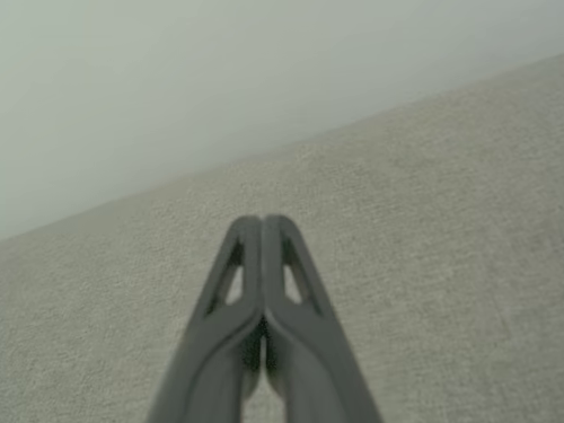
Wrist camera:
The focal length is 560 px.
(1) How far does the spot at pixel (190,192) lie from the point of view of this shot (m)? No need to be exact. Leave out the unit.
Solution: 0.44
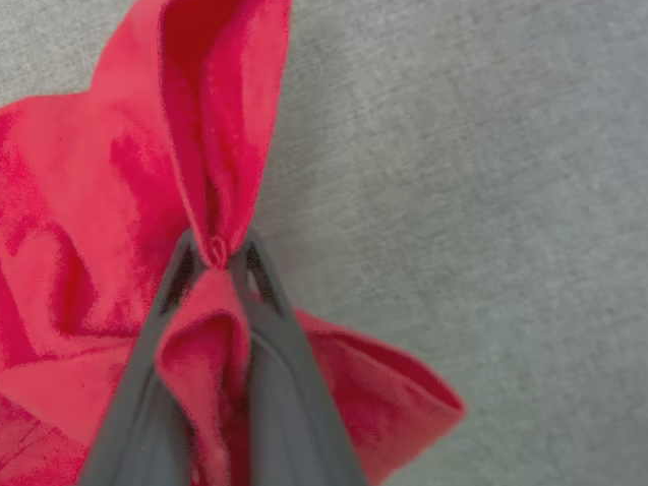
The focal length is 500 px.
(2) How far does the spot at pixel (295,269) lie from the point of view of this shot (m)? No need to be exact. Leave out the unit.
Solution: 0.14
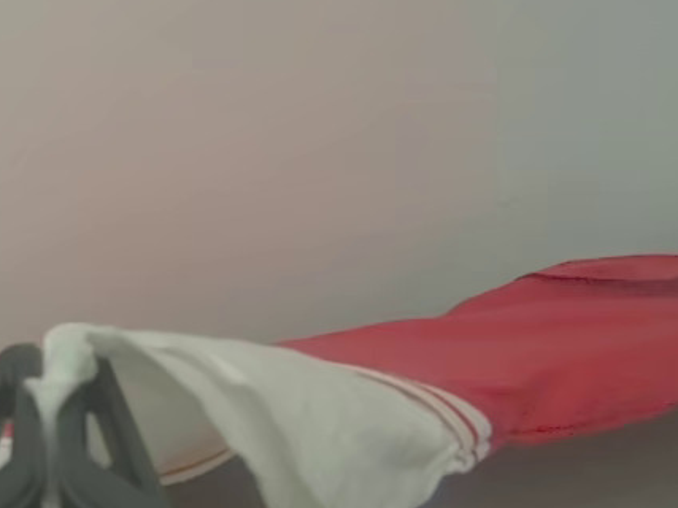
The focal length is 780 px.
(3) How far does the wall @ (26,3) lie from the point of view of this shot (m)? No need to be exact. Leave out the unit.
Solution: 0.39
